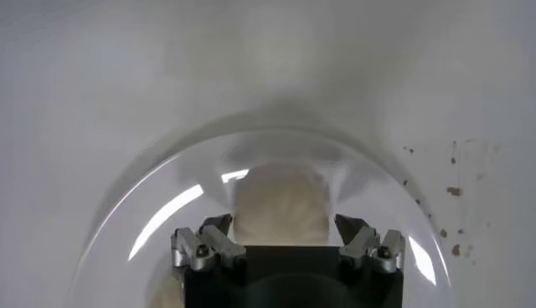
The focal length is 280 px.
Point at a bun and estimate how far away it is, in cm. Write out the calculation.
Location: (280, 203)
Opposite edges: (234, 203), (330, 203)
Size in pixels = 330 - 234 = 96 px
True size ≈ 8.4 cm
Distance from the camera = focal length * true size / size in pixels = 280 * 8.4 / 96 = 24.5 cm
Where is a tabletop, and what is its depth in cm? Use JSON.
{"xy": [452, 192], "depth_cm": 25.8}
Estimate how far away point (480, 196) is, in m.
0.260
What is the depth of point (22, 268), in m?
0.228
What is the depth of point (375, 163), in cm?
25.3
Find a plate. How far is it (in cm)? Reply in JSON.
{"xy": [168, 219], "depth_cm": 23.2}
